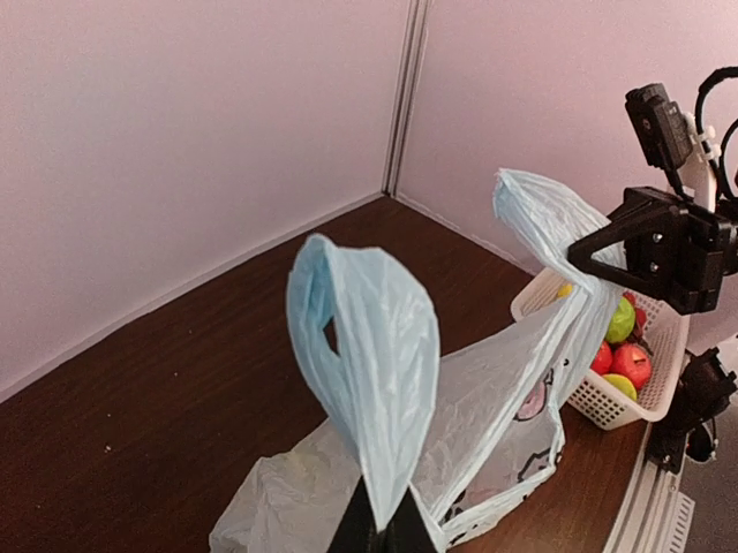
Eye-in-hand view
From the camera's point of view, is point (688, 244) more than 47cm away?
A) Yes
B) No
B
Compared with the basket at (667, 385), is point (178, 278) farther from the camera?
A) No
B) Yes
B
I want to know how far point (42, 259) is from the camera.
A) 38cm
B) 19cm
A
I need the actual distance from point (585, 210) to point (633, 166), not the on-screen one.
A) 27cm
B) 48cm
B
What's the camera depth reading for point (585, 210)?
A) 51cm
B) 23cm
B
